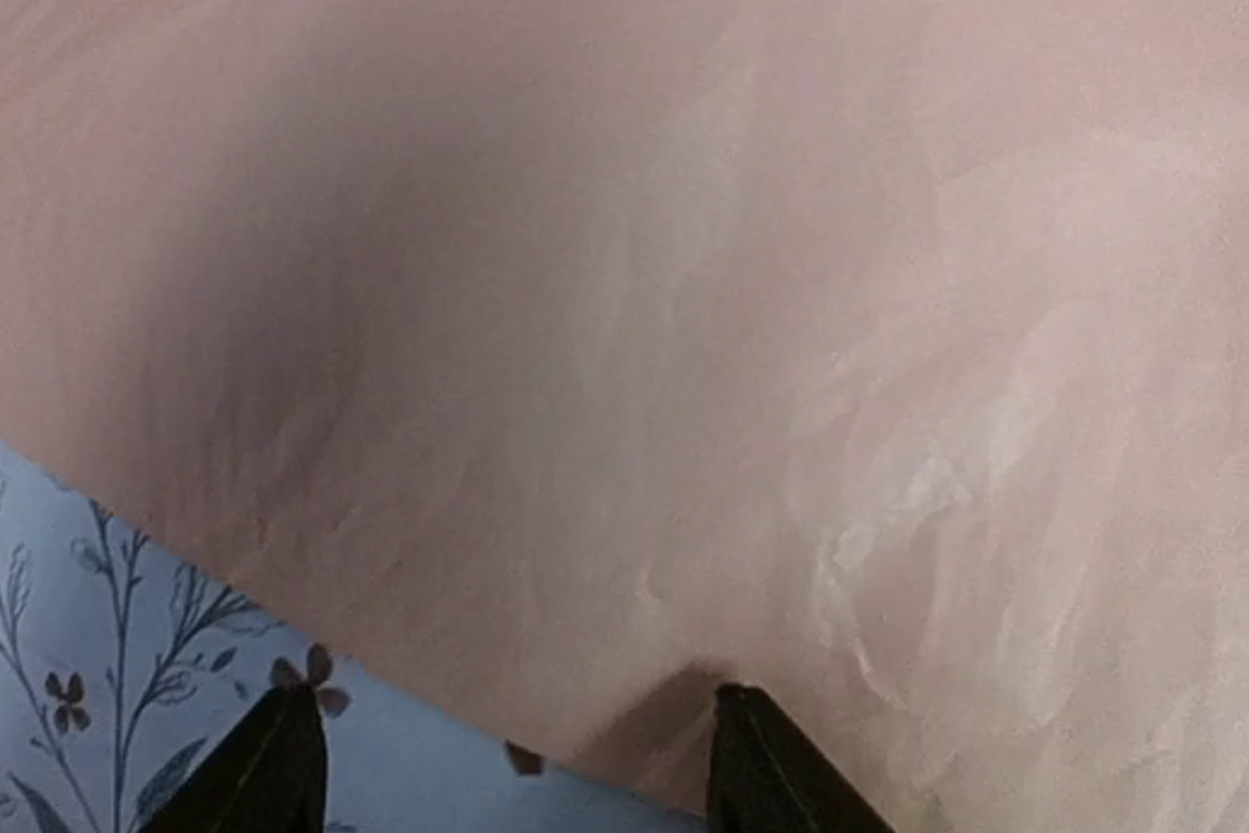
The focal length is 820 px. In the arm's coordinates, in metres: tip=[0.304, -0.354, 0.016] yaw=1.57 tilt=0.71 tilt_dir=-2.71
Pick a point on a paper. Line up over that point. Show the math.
Paper: pixel (634, 225)
Going straight down, the gripper lands at: (542, 706)
Offset right in the picture: about 0.014 m
Offset up in the picture: about 0.066 m
Picture right, in the arm's axes = (cos(yaw), sin(yaw)) = (cos(1.57), sin(1.57)) = (0.001, 1.000)
Picture up, in the arm's axes = (-sin(yaw), cos(yaw)) = (-1.000, 0.001)
Move = offset right * picture right + offset up * picture up = 0.014 * (0.001, 1.000) + 0.066 * (-1.000, 0.001) = (-0.066, 0.014) m
Target = tip + move = (0.304, -0.354) + (-0.066, 0.014) = (0.238, -0.340) m
Length of the move = sqrt((-0.066)^2 + 0.014^2) = 0.067 m
Lined up to begin with (within 0.02 m)? 0.067 >= 0.02, so no
